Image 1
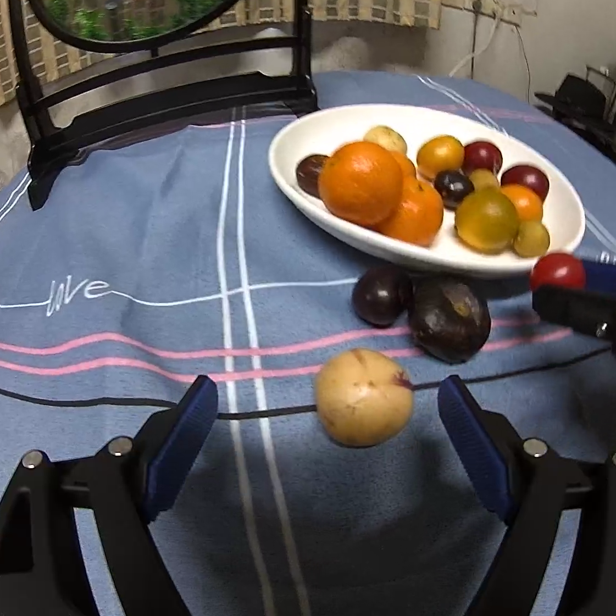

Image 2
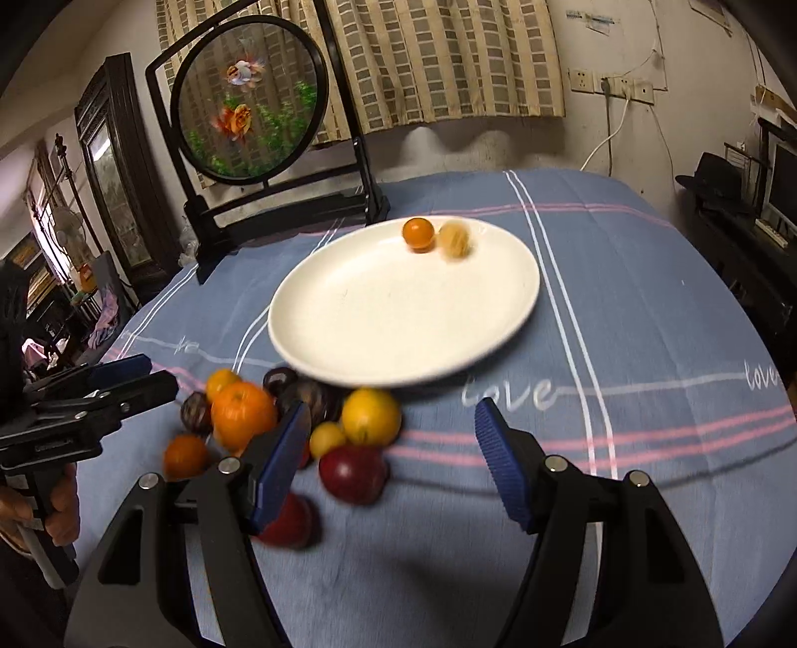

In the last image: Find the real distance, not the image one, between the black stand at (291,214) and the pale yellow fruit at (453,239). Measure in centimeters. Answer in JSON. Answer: {"estimate_cm": 29.4}
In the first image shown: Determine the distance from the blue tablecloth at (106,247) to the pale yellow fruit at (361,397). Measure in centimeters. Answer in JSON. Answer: {"estimate_cm": 20.6}
